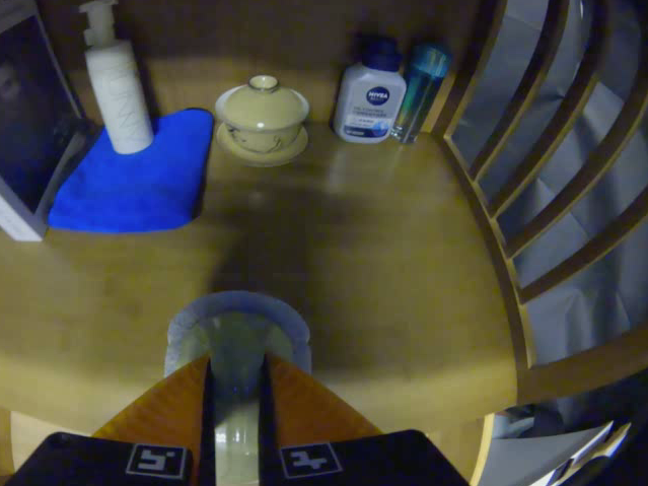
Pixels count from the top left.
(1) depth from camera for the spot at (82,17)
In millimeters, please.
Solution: It's about 155 millimeters away.
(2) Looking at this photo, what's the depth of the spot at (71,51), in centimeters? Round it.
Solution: The spot at (71,51) sits about 18 centimeters away.
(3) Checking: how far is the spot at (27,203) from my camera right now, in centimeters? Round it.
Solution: 18 centimeters from the camera.
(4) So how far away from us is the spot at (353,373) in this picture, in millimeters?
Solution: 212 millimeters or so.
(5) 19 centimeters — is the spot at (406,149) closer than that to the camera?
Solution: no
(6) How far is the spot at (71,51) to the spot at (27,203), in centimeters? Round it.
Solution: Just about 18 centimeters.
